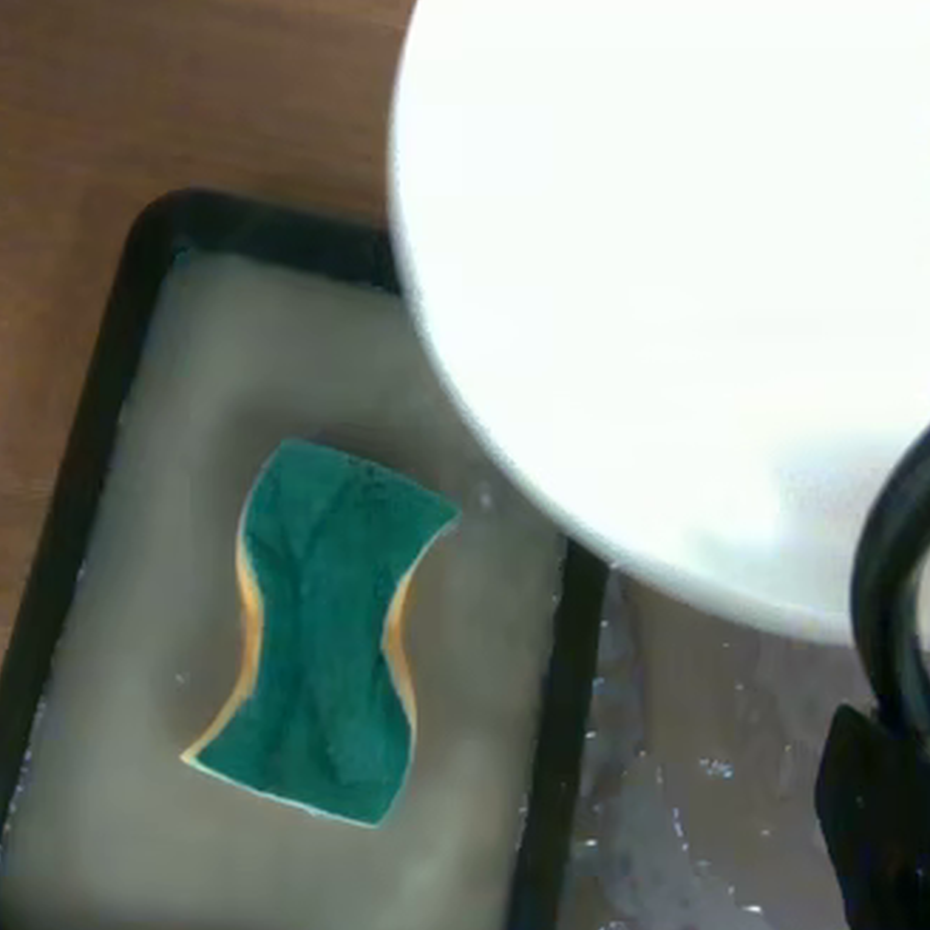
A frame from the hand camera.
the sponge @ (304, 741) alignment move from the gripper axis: left by 2.2 cm, down by 14.4 cm
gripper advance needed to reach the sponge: 15.0 cm
